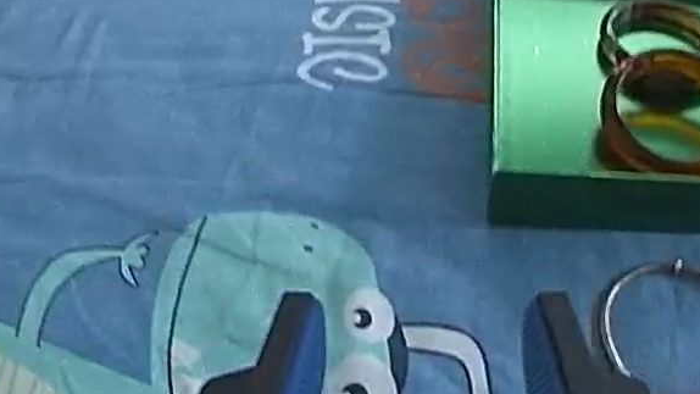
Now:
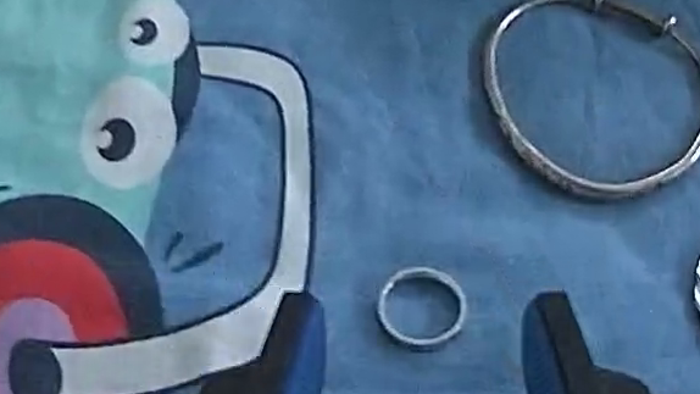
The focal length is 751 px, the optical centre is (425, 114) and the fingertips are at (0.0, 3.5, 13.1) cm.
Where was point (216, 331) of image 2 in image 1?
out of view
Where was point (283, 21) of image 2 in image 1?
[459, 303]
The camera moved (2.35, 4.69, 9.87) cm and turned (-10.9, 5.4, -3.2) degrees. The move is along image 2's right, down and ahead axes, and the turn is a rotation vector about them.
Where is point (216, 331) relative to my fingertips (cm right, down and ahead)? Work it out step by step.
In image 1: out of view, so can't triangulate
Depth by eye: about 16.4 cm
Right of the camera: about -4.8 cm
Down from the camera: about 5.0 cm
Offset = (right, down, depth) - fingertips = (-4.8, 5.0, 16.4) - (0.0, 3.5, 13.1) = (-4.8, 1.5, 3.3) cm
Would the fingertips close on that exact spot? no
